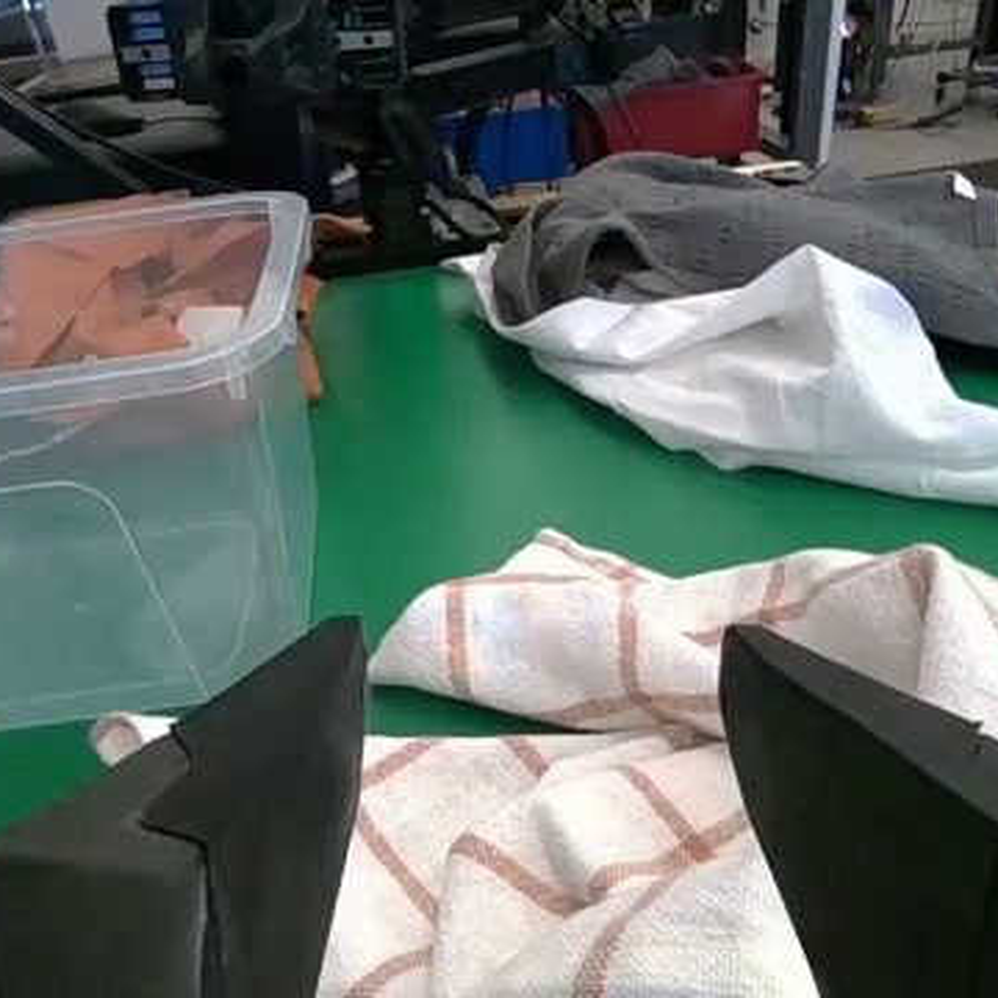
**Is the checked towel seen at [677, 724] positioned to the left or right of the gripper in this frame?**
Right

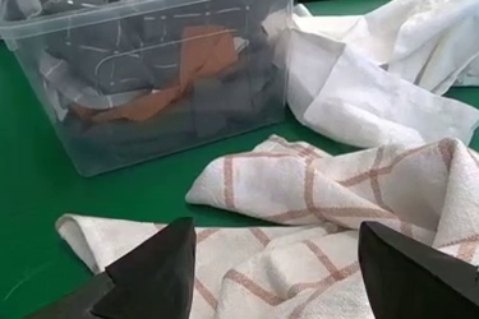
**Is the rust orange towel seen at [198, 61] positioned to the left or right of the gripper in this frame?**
Left

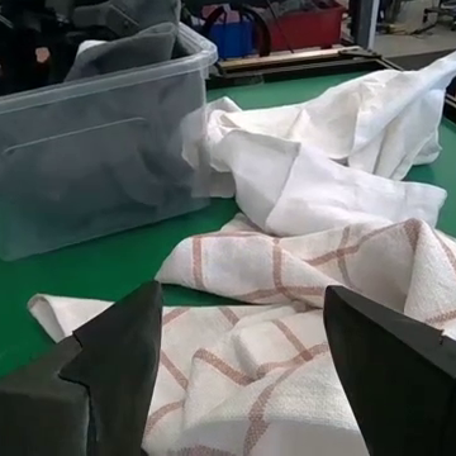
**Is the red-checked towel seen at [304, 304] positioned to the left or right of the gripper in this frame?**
Right

